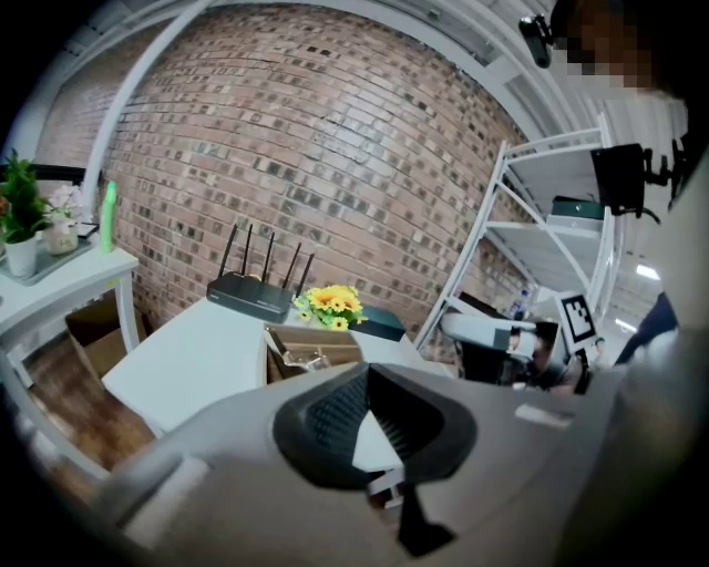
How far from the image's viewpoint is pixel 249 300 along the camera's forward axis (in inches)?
16.71

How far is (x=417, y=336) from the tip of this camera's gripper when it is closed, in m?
0.871

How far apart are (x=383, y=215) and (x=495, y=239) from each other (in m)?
0.627

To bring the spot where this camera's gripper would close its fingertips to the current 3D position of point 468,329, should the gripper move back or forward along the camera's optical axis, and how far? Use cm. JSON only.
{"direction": "forward", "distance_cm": 4.2}

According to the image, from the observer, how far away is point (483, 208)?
0.672 meters

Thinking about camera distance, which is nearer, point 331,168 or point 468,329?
point 468,329

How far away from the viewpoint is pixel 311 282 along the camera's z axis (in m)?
0.692

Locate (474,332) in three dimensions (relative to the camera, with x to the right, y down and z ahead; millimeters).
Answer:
(118, 51, 146)

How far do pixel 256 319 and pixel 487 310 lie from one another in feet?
2.867

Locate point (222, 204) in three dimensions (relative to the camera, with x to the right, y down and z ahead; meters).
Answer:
(-0.546, -0.316, 0.526)

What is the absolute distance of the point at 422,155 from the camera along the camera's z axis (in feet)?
1.990

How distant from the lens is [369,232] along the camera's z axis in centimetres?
67.3

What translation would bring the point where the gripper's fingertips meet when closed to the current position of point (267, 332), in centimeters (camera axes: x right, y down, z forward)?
(-15.2, 2.6, 13.1)

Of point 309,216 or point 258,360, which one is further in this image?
point 309,216

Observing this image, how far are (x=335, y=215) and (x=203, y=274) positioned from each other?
0.637 m

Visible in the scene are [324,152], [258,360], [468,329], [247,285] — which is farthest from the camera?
[324,152]

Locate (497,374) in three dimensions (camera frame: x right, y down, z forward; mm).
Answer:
(160, 106, 145)

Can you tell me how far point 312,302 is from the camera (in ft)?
1.346

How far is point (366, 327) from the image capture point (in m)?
0.623

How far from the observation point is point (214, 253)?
0.573 metres

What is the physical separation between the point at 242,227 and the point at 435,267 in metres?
0.881

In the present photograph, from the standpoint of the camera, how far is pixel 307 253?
0.653 meters

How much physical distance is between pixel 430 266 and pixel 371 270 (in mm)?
295

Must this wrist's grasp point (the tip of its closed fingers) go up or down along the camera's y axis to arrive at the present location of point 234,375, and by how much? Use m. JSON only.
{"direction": "down", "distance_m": 0.124}

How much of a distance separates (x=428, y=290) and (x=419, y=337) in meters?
0.249

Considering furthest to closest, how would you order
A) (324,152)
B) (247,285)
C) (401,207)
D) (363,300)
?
(363,300) > (401,207) > (324,152) > (247,285)

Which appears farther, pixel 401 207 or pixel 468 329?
pixel 401 207
